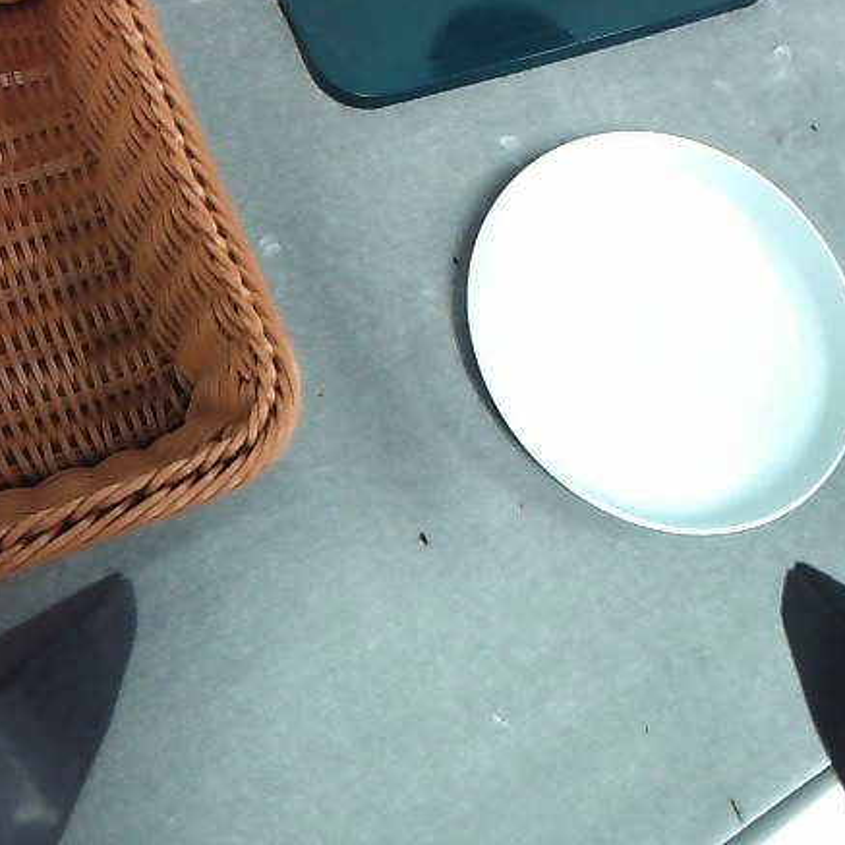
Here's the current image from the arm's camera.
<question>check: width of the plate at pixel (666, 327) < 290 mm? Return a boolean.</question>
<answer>true</answer>
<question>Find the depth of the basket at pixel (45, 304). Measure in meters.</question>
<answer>approximately 0.330 m</answer>
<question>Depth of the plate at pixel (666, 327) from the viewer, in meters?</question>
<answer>approximately 0.396 m</answer>
